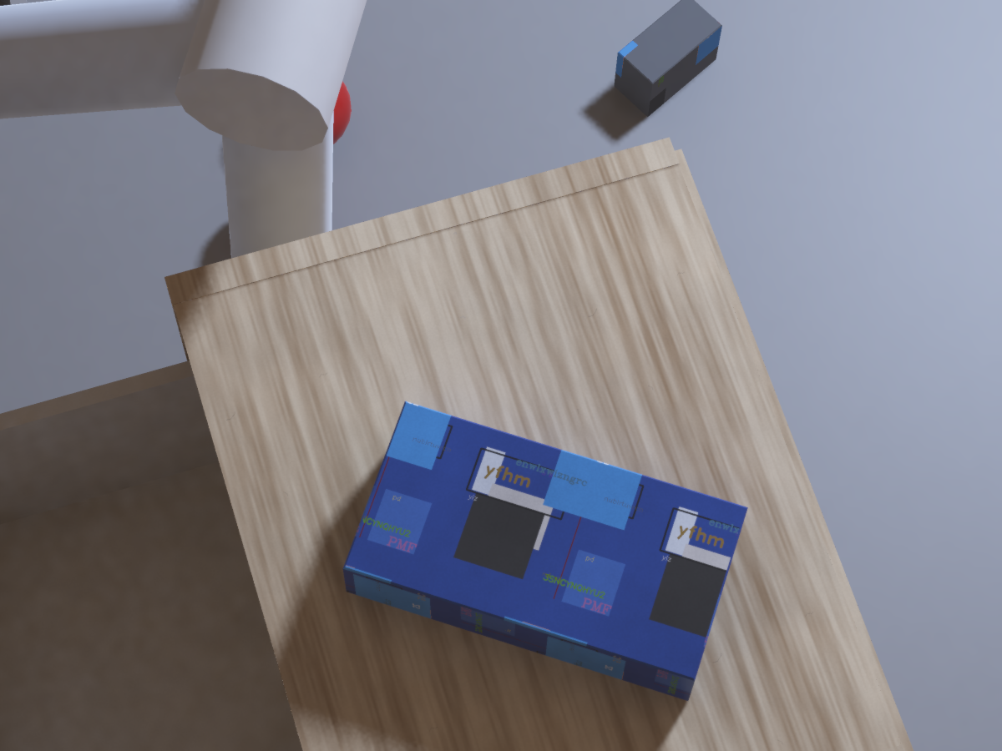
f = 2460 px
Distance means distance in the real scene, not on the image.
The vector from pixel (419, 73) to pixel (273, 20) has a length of 2.8 ft.
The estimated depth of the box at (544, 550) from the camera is 3.4 ft.
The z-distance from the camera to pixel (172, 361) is 5.9 ft.
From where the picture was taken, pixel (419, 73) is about 6.2 ft away.
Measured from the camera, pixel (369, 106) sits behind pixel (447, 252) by 2.5 ft.
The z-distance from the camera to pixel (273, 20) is 3.4 ft.
